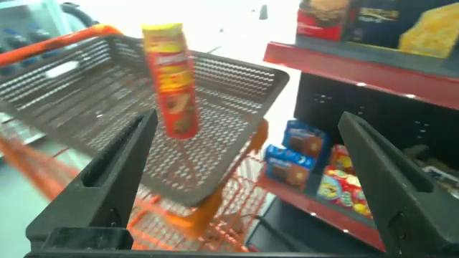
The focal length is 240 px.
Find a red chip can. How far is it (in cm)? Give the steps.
Location: (171, 79)
Edge pixels: (154, 84), (194, 74)
Apparent span = sqrt((194 - 154)^2 + (84 - 74)^2) = 41 px
Physical span ≈ 6.2 cm
Depth = focal length * physical span / apparent span = 240 * 6.2 / 41 = 36.3 cm
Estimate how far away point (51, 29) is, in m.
1.366
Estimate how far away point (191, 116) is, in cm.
41.0
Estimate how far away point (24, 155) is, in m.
0.441
